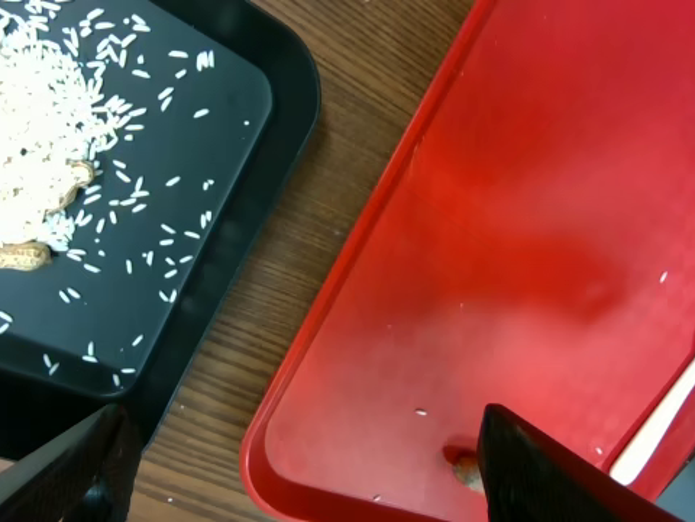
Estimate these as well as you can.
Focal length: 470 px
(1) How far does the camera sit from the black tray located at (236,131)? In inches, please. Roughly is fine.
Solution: 8 inches
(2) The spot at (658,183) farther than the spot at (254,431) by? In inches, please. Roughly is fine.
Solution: 2 inches
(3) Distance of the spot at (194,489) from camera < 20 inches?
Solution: yes
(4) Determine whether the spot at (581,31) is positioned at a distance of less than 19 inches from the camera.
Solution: yes
